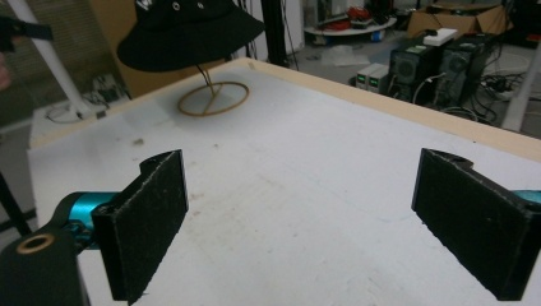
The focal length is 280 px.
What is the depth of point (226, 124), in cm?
51.2
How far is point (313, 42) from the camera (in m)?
3.04
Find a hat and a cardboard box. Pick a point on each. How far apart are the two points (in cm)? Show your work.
Hat: at (188, 32), depth ≈ 41.5 cm
Cardboard box: at (474, 18), depth ≈ 202.1 cm
Gap across the image ≈ 180.7 cm
Depth gap = 202.1 − 41.5 = 160.6 cm
Distance = √(gap across the image² + depth gap²) = √(180.7² + 160.6²) = 241.8 cm
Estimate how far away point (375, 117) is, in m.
0.46
